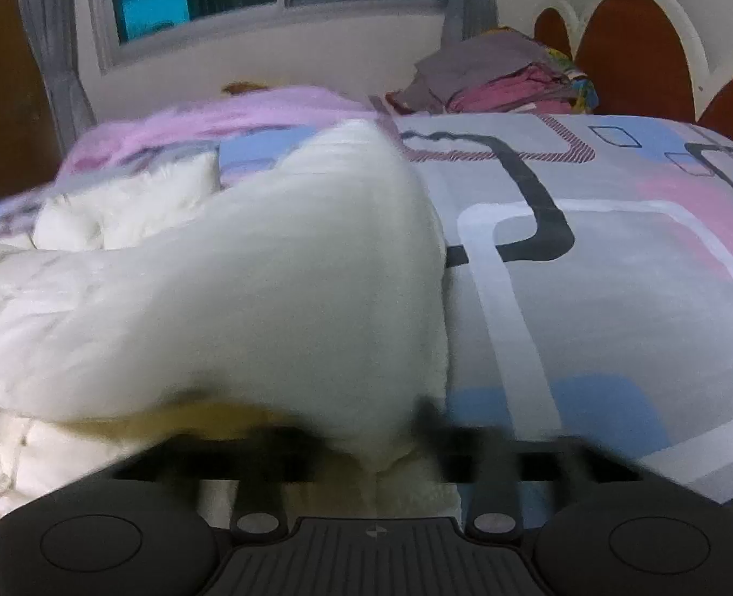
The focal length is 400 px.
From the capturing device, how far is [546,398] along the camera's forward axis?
0.181 metres

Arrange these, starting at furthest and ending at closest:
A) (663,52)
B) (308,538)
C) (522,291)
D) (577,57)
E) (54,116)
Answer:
(54,116) → (577,57) → (663,52) → (522,291) → (308,538)

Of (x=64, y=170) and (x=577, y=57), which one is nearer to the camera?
(x=64, y=170)

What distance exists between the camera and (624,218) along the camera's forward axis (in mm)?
297

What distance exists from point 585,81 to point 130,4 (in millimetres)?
1963

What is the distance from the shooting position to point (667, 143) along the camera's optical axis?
44.8cm

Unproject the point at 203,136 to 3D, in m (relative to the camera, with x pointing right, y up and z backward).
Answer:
(-0.279, 0.278, -0.614)

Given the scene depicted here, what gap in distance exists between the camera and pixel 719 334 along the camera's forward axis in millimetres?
193

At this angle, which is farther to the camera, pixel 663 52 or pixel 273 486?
pixel 663 52

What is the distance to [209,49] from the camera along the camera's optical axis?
1450mm

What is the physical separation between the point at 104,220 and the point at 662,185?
0.567m

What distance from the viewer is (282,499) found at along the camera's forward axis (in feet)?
0.210

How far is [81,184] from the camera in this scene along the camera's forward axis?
473mm

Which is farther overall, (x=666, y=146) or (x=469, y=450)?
(x=666, y=146)

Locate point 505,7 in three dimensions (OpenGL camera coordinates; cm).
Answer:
(62.3, 133.6, -141.7)

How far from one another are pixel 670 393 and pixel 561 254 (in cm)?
12.8

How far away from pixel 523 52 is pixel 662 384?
136.8 centimetres

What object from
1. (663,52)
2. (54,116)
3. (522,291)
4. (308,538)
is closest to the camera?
(308,538)

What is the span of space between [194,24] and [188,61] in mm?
184

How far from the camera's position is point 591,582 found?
3.8cm

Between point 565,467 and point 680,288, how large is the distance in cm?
24.9

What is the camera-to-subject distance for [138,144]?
0.617 meters

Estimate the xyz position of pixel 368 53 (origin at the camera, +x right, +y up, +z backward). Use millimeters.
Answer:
(5, 1090, -1567)
